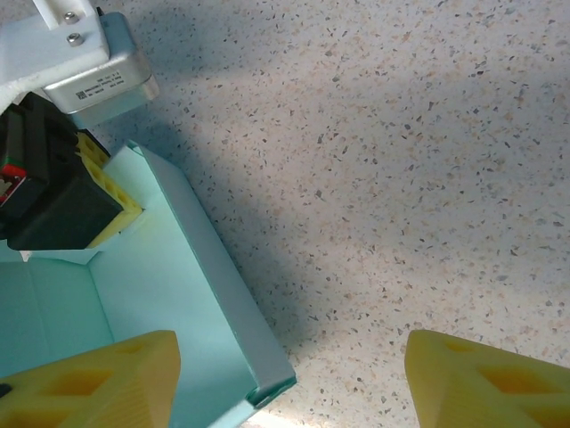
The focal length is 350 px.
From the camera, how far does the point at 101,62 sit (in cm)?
13.6

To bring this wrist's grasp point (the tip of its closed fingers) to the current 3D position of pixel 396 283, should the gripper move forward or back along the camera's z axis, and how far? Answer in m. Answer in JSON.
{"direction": "forward", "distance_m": 0.084}

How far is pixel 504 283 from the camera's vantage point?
16.1 centimetres

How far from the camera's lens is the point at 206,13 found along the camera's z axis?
241 millimetres

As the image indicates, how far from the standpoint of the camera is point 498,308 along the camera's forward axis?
0.526 feet

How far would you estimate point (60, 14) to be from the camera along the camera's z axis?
145mm

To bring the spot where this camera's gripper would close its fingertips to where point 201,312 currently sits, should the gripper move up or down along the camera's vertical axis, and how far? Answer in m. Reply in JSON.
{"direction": "down", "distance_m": 0.021}

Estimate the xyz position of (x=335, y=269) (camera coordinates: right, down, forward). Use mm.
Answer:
(26, 28, 189)

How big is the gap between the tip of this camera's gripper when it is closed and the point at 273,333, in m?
0.108

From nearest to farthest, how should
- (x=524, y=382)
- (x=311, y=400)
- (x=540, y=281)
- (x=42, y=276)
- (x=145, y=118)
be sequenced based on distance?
(x=524, y=382) < (x=540, y=281) < (x=311, y=400) < (x=42, y=276) < (x=145, y=118)

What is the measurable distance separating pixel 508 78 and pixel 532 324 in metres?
0.117

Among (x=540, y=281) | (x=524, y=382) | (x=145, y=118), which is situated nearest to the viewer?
(x=524, y=382)

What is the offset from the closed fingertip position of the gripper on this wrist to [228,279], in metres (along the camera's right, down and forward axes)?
(-0.033, -0.001, 0.095)

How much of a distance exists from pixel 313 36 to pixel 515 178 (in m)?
0.138

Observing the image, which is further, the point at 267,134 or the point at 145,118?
the point at 145,118

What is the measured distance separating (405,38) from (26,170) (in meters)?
0.196

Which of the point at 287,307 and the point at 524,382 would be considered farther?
the point at 287,307

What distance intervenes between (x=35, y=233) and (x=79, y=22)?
9.6 centimetres

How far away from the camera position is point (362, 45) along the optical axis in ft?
0.652

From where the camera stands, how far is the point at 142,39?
25.9 cm

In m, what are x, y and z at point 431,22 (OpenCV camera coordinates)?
(0.079, -0.105, 0.187)

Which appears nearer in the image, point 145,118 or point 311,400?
point 311,400

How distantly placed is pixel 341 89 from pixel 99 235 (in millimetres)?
161

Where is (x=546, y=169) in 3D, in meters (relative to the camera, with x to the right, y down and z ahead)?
(0.121, -0.022, 0.161)

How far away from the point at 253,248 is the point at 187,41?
0.155m

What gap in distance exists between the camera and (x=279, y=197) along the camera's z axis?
205mm

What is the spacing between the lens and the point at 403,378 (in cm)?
17.0
